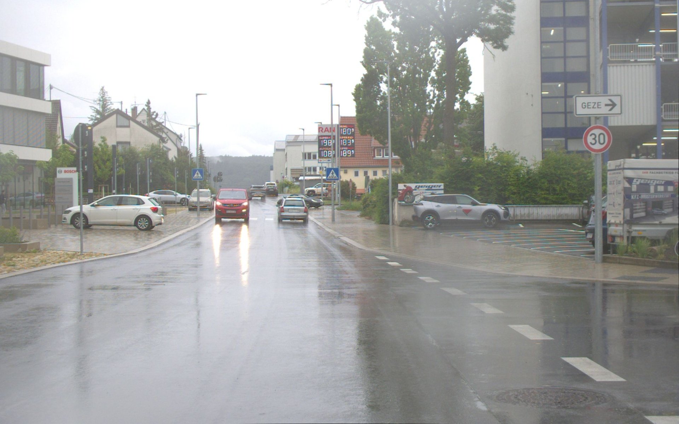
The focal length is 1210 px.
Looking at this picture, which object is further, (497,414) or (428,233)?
(428,233)

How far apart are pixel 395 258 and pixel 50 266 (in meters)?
9.25

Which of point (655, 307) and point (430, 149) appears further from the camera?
point (430, 149)

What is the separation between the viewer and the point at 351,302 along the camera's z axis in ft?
230

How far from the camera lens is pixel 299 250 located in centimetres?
6774

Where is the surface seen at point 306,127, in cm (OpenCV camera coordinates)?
(-181, -463, 6992)

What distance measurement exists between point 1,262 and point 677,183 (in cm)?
1451

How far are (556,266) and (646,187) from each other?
268 centimetres

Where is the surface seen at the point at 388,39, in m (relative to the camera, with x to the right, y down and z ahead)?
(2.98, -9.72, 70.37)

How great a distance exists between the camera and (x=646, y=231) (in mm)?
26164

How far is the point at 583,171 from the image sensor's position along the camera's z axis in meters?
57.6

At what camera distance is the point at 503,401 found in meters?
8.96

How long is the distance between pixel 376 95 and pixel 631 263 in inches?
1855

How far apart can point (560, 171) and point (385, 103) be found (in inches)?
663

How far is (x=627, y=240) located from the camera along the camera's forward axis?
27.0 m

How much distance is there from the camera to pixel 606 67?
215 feet

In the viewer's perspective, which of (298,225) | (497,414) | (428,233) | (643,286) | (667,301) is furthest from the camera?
(298,225)

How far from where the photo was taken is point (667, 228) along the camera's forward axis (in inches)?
1020

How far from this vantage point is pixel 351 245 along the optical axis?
70.2 meters

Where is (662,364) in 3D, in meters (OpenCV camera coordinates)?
(6.88, 3.29, 25.58)

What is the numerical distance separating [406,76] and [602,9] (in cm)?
1292

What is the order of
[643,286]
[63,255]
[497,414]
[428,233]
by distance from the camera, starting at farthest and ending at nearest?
1. [428,233]
2. [63,255]
3. [643,286]
4. [497,414]
